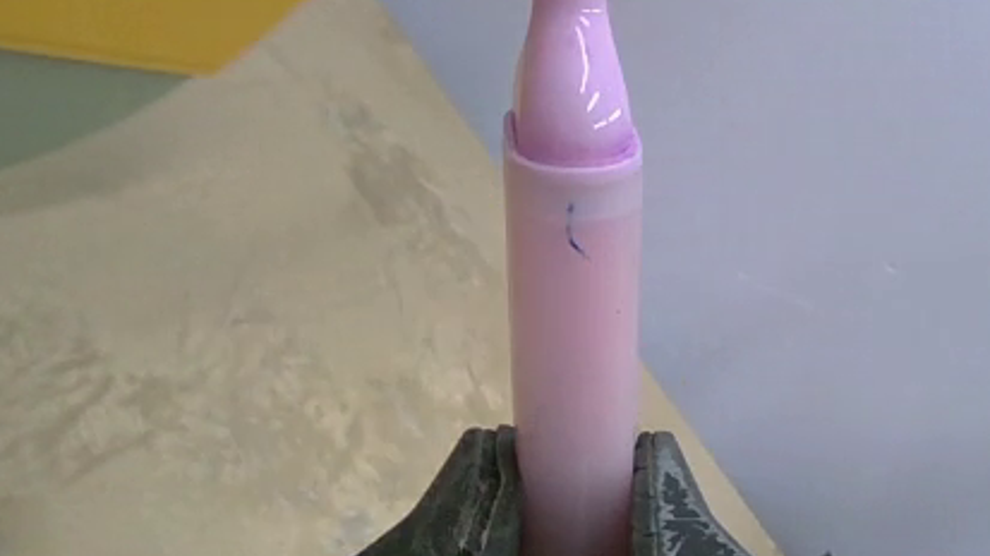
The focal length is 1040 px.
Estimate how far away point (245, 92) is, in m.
0.497
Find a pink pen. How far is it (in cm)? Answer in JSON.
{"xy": [569, 133], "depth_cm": 10.3}
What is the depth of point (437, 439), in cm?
46.8
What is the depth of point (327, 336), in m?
0.443
